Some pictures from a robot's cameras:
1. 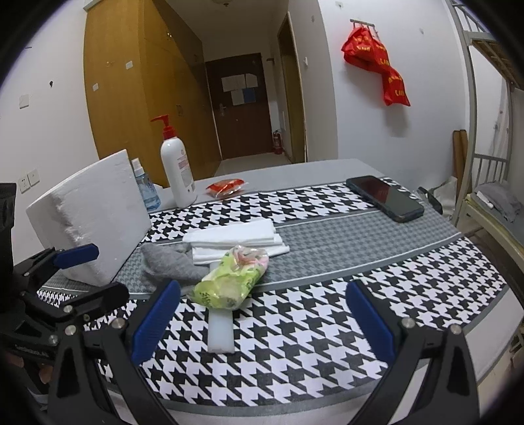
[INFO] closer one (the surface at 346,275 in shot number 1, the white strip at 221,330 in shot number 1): white strip at 221,330 in shot number 1
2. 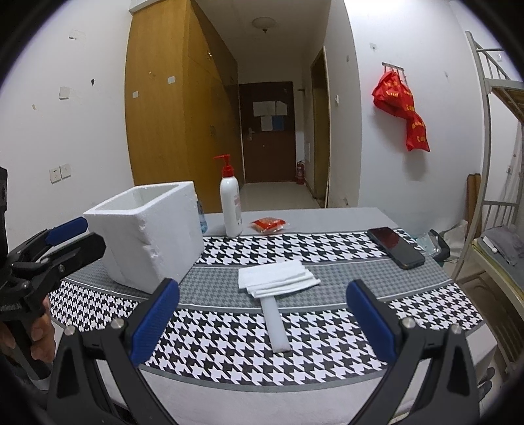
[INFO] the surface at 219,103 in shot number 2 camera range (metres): 2.177
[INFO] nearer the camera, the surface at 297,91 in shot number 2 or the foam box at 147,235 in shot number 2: foam box at 147,235 in shot number 2
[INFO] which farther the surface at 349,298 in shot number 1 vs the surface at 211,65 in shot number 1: surface at 211,65 in shot number 1
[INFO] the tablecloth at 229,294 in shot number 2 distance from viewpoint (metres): 0.316
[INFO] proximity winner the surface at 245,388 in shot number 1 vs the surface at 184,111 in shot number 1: surface at 245,388 in shot number 1
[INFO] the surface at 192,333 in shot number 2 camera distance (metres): 0.242
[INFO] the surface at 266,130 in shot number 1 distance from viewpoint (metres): 3.566
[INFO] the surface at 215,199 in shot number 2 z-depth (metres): 2.155
